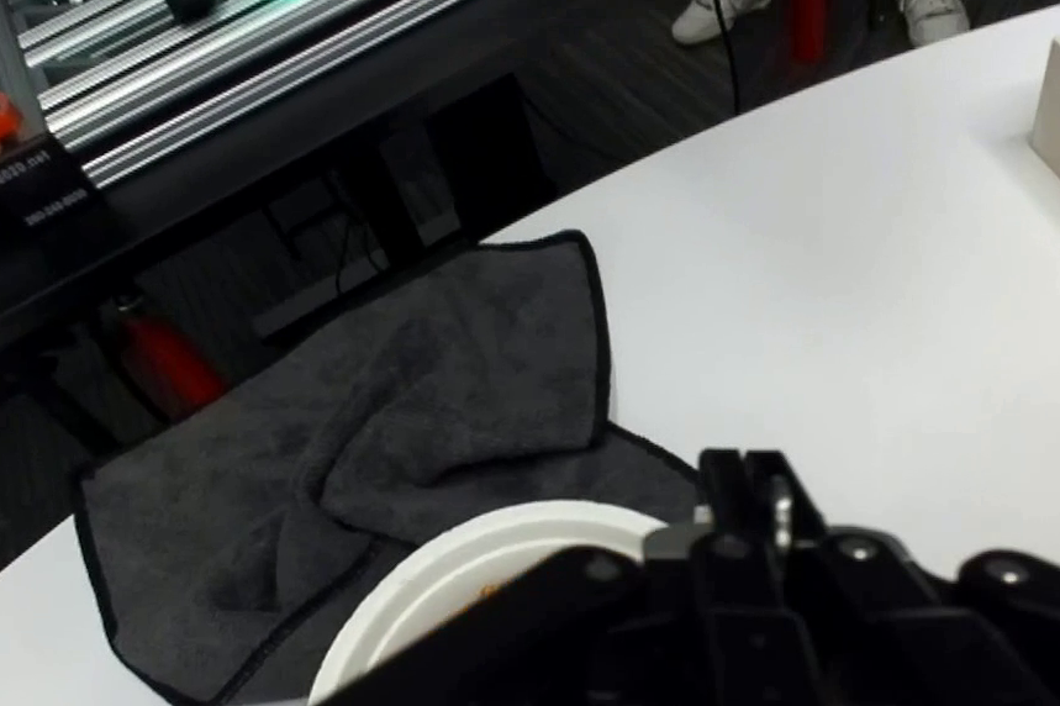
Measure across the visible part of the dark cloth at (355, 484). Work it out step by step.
Actual size ≈ 25.4 cm
Opposite edges: (100, 602), (609, 367)
Size in pixels = √((609 − 100)² + (602 − 367)²) = 561 px
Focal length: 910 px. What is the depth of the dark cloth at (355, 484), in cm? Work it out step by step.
Distance = focal length × actual size / size in pixels = 910 × 25.4 / 561 = 41.2 cm
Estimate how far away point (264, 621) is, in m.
0.352
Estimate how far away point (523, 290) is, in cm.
46.8
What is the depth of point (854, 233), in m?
0.451
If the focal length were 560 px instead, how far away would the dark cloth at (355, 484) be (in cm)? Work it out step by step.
Distance = focal length × actual size / size in pixels = 560 × 25.4 / 561 = 25.4 cm
